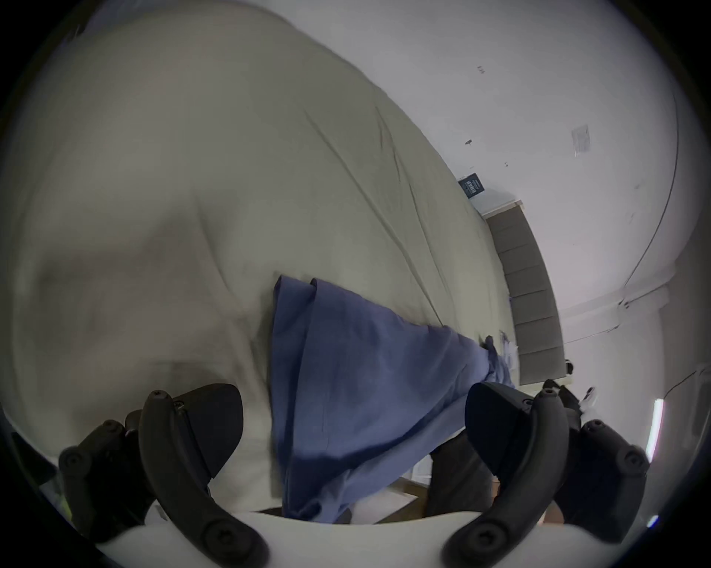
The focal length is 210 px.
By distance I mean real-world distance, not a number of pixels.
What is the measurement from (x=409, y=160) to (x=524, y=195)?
1397 mm

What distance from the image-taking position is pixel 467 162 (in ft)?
3.308

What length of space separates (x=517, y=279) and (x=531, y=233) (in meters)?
0.351

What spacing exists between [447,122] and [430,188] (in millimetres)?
811

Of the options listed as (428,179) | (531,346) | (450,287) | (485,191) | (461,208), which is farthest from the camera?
(485,191)

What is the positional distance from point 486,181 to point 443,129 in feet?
1.600

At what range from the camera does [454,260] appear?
0.388m

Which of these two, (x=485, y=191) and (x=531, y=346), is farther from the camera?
(x=485, y=191)

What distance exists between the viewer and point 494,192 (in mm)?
1164

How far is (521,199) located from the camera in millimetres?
1150

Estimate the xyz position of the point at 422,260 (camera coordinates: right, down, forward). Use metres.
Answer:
(0.088, -0.032, 0.266)

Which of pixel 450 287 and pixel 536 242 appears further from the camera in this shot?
pixel 536 242

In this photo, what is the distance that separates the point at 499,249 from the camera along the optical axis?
114.4 centimetres

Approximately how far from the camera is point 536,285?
91.3cm

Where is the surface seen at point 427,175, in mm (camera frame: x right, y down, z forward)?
(164, -251, 424)

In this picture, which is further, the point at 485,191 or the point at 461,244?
the point at 485,191

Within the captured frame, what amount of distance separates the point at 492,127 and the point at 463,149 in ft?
0.756

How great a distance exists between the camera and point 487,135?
0.816m

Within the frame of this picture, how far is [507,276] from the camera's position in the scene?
105.3 centimetres

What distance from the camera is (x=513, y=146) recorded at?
81.8cm

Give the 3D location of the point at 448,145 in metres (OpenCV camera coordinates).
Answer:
(0.515, -0.778, 0.936)

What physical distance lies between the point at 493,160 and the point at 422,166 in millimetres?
974

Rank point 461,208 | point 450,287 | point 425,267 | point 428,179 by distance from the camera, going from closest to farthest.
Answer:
point 425,267, point 450,287, point 428,179, point 461,208
